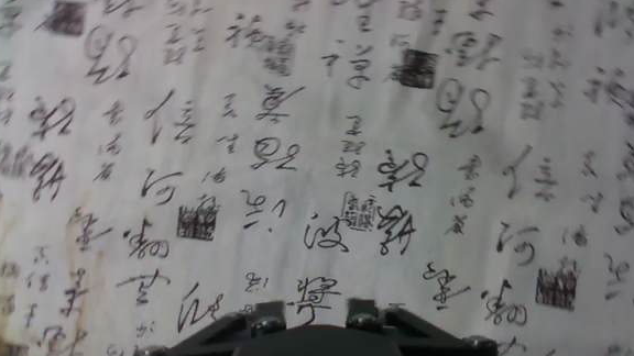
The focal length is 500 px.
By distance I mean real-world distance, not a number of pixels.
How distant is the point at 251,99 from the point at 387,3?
141 millimetres

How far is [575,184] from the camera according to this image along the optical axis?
16.08 inches

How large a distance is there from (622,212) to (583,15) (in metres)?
0.166

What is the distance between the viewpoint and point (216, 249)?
0.426m

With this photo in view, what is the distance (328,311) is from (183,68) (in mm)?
241

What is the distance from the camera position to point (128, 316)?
0.430 metres

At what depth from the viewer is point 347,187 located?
0.419 m

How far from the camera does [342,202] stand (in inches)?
16.52

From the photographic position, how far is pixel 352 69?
0.419 metres

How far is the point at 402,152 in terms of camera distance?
1.365 ft

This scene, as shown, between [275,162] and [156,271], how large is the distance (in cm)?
13.8

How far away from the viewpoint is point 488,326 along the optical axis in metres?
0.414

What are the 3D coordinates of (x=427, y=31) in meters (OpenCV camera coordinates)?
(0.093, -0.123, 0.416)

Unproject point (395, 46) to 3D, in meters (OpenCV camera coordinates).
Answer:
(0.066, -0.111, 0.417)

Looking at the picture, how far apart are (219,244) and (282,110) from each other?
0.126 m

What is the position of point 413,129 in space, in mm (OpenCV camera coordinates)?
(81, -41, 416)

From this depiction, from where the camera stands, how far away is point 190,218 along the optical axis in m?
0.427

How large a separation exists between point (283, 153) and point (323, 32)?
10.8cm
